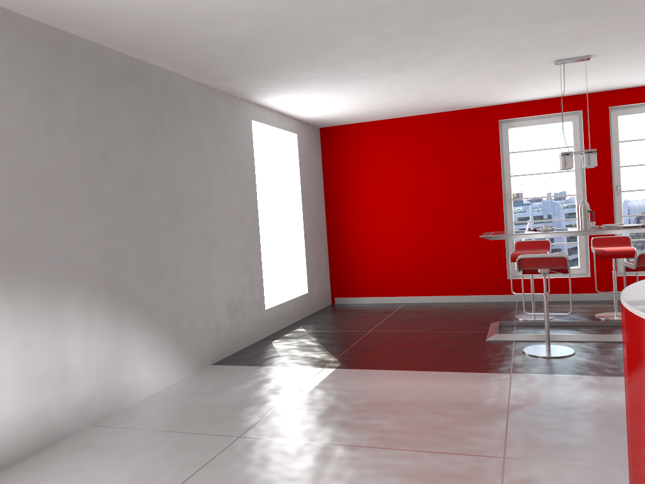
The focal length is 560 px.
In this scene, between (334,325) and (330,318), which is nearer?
(334,325)

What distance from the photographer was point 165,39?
395cm

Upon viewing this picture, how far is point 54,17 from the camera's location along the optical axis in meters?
3.42

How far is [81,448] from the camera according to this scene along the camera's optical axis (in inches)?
130

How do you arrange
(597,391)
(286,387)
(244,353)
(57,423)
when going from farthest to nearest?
(244,353)
(286,387)
(597,391)
(57,423)

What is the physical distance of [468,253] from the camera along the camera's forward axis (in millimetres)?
7574

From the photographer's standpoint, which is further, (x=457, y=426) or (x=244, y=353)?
(x=244, y=353)

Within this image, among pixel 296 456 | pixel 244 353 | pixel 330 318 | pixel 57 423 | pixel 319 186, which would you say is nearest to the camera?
pixel 296 456

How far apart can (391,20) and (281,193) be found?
12.6 feet

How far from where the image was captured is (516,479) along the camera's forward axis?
2576mm

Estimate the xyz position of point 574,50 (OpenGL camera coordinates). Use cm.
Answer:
(225, 170, -497)

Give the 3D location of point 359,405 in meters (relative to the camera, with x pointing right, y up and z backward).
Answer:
(0.25, -1.09, -3.73)

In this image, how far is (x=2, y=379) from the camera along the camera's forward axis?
310 cm

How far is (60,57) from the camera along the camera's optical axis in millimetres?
3612

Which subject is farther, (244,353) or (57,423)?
(244,353)

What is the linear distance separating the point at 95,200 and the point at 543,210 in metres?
5.67

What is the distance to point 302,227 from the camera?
741 centimetres

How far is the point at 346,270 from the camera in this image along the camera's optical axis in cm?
819

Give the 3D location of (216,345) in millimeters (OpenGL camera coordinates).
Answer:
(-986, -969, -5222)

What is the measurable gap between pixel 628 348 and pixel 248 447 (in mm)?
2058

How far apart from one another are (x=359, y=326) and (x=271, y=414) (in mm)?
2849

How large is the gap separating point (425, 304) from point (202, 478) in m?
5.30

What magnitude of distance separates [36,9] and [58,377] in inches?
87.3
